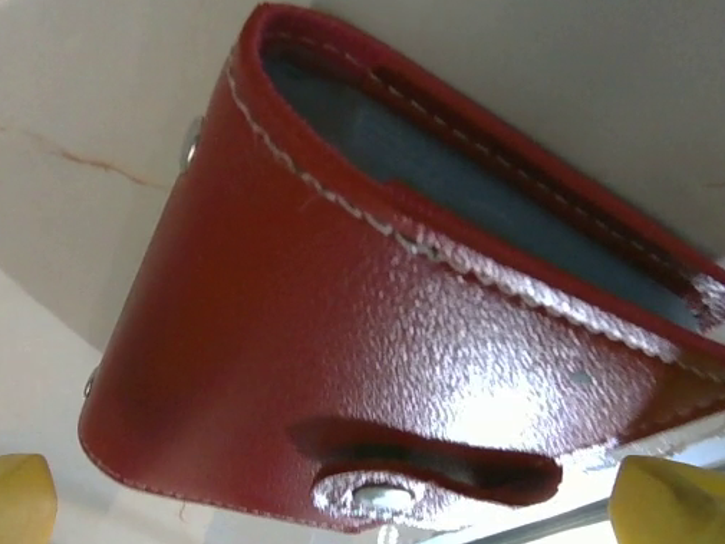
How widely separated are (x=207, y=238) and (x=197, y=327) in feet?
0.053

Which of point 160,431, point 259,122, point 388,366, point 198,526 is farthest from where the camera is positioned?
point 198,526

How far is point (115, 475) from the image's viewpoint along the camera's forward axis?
0.379 ft

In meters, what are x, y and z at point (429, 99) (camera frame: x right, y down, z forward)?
(0.007, -0.019, 0.063)

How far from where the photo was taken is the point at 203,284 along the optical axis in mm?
67

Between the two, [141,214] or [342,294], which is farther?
[141,214]

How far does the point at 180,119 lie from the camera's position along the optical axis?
74 mm

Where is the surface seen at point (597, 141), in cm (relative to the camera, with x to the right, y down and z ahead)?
(2.7, -1.5, 6.6)

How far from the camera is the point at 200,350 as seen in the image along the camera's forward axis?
76mm

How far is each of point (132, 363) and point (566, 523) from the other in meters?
0.119

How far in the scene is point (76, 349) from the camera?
0.414 feet

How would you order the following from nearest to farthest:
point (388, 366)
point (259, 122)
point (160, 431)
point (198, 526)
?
point (259, 122) < point (388, 366) < point (160, 431) < point (198, 526)

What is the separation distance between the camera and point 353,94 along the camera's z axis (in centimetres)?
6.3

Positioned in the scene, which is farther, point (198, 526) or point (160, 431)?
point (198, 526)

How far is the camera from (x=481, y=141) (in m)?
0.066

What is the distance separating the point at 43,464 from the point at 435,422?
2.55 inches

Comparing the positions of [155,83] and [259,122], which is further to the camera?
[155,83]

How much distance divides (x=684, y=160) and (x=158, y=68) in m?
0.063

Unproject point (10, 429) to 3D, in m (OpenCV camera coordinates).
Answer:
(-0.115, 0.052, 0.175)

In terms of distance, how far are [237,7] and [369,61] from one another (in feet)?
0.052

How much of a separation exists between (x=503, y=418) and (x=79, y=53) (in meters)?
0.073

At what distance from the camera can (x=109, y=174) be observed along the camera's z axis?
8.3 cm

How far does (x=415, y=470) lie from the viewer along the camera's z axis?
0.285ft
